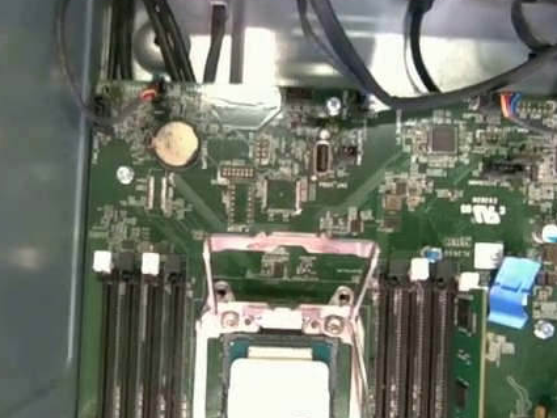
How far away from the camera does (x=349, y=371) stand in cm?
23.1

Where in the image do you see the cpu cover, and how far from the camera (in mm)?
[292, 241], 236 mm

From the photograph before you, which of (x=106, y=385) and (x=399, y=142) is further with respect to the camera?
(x=399, y=142)

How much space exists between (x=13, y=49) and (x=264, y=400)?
166 mm

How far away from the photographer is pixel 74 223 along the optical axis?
226 mm

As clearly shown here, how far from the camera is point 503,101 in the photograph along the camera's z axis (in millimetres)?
230

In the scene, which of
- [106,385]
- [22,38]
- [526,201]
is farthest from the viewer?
[526,201]

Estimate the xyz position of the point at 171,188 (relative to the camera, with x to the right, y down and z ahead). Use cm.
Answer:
(-4.9, -0.9, 23.7)

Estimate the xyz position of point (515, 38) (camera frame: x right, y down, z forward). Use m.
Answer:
(0.117, -0.084, 0.266)

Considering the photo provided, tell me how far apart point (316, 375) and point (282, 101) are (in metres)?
0.124

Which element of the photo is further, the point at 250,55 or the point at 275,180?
the point at 250,55

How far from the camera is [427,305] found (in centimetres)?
23.3

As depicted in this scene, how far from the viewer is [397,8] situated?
0.869ft

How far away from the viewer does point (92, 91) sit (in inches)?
9.39

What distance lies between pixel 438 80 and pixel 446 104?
27 mm

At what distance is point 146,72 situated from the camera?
0.259m

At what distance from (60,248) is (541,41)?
0.226 meters

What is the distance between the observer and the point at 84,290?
230mm
